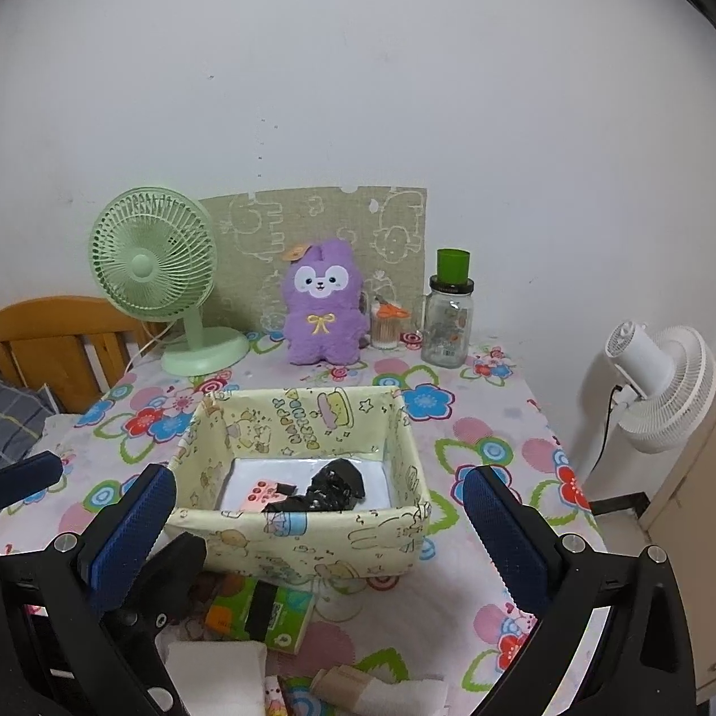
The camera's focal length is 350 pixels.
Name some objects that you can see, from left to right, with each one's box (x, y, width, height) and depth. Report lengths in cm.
- green desk fan: [89, 187, 159, 190], 43.2 cm
- green tissue pack: [206, 574, 109, 80], 21.6 cm
- pink card: [239, 479, 48, 33], 33.0 cm
- purple plush toy: [282, 239, 87, 126], 56.3 cm
- glass jar: [421, 276, 53, 93], 51.0 cm
- green plastic cup: [437, 248, 33, 38], 47.7 cm

